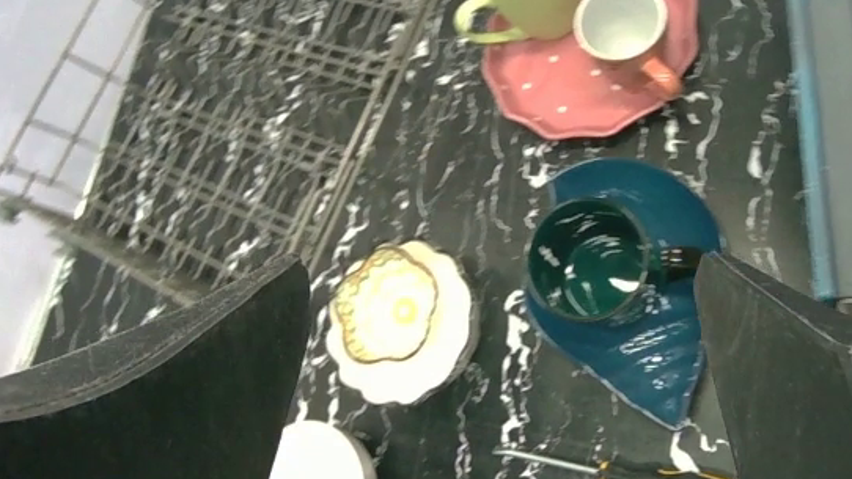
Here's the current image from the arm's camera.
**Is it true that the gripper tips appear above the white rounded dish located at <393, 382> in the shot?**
Yes.

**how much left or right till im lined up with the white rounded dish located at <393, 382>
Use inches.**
Relative to the jaws, the side-to-side position of the white rounded dish located at <393, 382> is 3.4 inches to the left.

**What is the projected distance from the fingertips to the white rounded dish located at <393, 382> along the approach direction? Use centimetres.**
The white rounded dish located at <393, 382> lies ahead of the gripper tips, along the gripper axis, by 14.3 centimetres.

